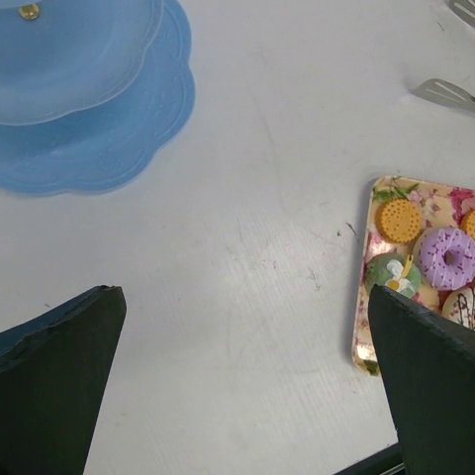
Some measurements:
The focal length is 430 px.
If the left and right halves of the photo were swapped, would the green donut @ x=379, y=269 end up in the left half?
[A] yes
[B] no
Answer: [A]
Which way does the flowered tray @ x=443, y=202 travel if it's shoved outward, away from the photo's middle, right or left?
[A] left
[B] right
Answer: [B]
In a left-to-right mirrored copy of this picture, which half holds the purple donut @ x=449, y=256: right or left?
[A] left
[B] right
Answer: [A]
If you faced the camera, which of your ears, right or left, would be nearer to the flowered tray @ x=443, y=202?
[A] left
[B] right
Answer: [A]
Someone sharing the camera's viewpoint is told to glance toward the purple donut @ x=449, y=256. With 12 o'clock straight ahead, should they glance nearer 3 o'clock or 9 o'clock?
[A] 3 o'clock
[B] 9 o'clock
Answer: [A]
